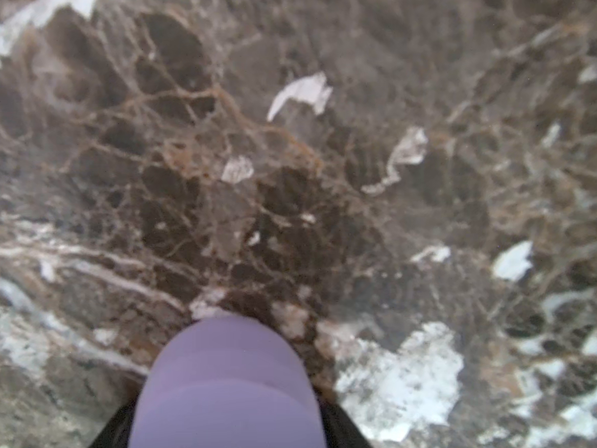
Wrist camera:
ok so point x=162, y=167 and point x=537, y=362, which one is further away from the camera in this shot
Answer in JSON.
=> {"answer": "point x=537, y=362"}
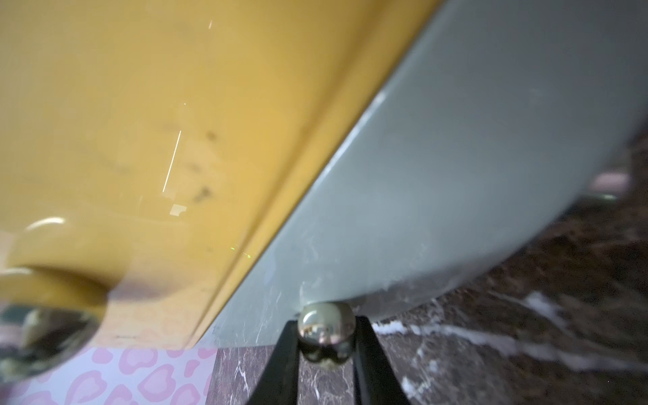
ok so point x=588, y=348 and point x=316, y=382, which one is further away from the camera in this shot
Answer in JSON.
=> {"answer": "point x=316, y=382"}
